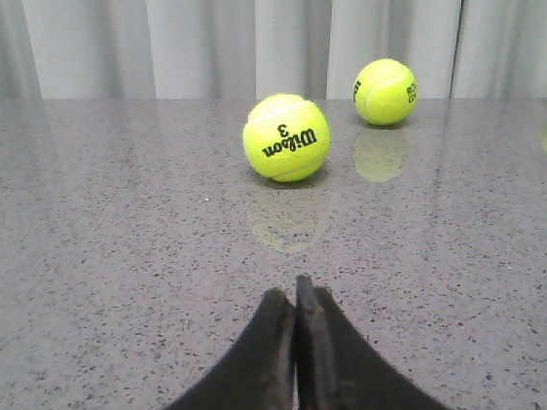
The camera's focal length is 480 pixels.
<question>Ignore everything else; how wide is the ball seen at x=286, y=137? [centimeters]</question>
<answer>Around 7 cm.</answer>
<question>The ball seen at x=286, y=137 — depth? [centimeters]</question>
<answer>Around 35 cm.</answer>
